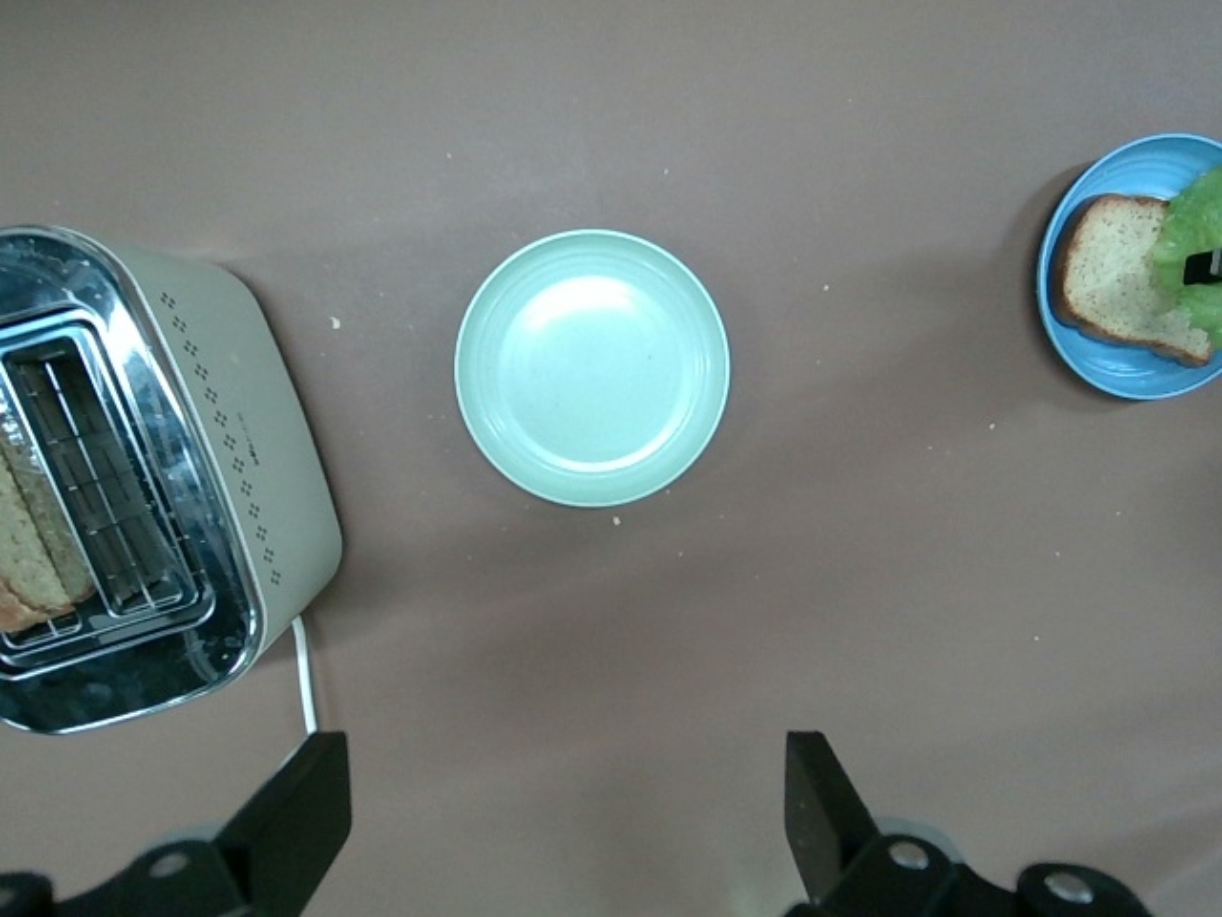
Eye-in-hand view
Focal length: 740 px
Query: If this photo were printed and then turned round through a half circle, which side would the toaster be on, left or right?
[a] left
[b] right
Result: b
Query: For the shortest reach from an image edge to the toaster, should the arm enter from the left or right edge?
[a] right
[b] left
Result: b
